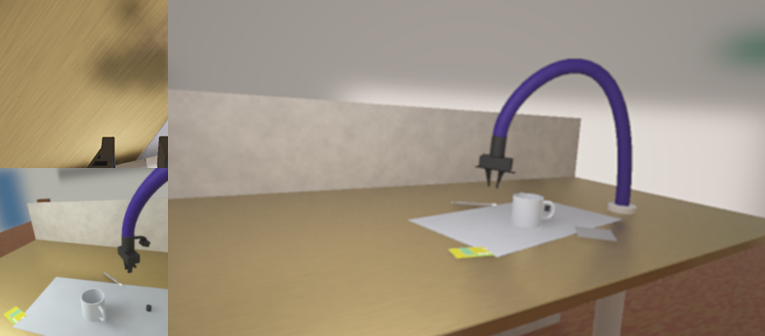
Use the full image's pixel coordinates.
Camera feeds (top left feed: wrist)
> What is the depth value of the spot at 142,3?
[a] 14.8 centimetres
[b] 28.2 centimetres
a
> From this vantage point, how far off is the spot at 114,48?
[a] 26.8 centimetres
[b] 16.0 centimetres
b
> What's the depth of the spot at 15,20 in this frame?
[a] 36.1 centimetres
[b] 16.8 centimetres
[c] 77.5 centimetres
b
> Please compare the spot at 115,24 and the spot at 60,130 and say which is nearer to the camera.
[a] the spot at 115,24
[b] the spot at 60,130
a
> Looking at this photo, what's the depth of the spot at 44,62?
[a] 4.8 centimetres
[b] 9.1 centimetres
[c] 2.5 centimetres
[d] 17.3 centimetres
d
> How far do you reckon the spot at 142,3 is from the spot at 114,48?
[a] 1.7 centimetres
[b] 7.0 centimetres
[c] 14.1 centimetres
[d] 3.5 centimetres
d
